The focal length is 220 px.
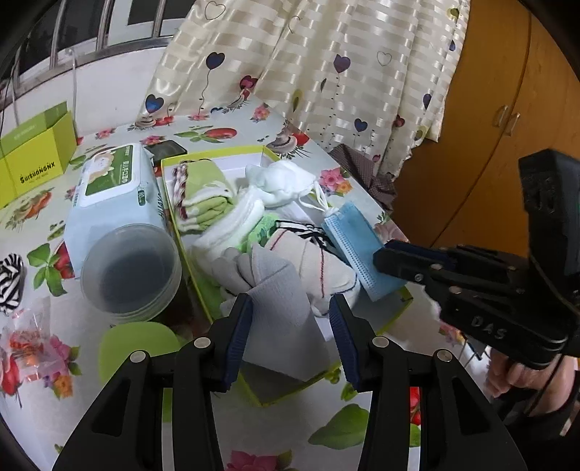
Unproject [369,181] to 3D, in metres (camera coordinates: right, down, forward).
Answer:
(0.223, -0.170, 0.566)

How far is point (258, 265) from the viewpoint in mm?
126

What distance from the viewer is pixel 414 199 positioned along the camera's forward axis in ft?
2.598

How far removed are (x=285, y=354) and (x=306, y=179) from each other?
169 mm

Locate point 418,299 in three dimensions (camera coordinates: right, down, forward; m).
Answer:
(0.141, 0.060, 0.206)

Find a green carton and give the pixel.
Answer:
(33, 159)

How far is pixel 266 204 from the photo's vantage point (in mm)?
201

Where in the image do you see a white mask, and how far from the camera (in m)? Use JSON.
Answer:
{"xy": [286, 181], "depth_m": 0.209}

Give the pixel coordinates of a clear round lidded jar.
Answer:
(131,272)

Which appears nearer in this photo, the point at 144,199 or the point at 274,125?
the point at 144,199

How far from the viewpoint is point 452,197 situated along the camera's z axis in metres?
0.650

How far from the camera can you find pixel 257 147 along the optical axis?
0.935ft

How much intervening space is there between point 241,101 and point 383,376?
1.818 ft

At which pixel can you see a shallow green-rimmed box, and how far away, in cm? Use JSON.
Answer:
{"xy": [218, 154], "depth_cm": 26.0}

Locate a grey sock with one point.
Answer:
(276, 286)

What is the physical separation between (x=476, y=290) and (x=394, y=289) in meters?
0.069

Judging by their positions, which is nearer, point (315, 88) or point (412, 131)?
point (315, 88)

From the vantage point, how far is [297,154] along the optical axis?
0.320 meters

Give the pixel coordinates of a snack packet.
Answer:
(33, 348)

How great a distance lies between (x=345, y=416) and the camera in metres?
0.120

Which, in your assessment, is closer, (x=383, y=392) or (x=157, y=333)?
(x=383, y=392)

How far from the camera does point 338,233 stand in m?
0.174
